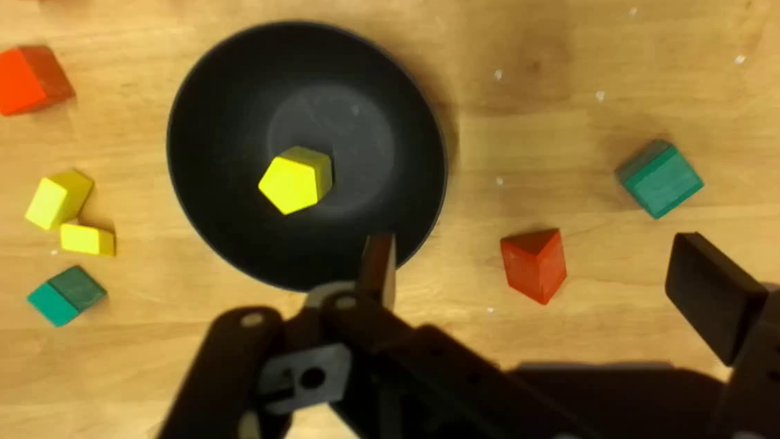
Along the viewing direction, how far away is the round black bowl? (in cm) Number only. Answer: 35.2
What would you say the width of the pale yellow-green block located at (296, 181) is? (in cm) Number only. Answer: 4.7
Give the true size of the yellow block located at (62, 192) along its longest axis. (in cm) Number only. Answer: 4.6
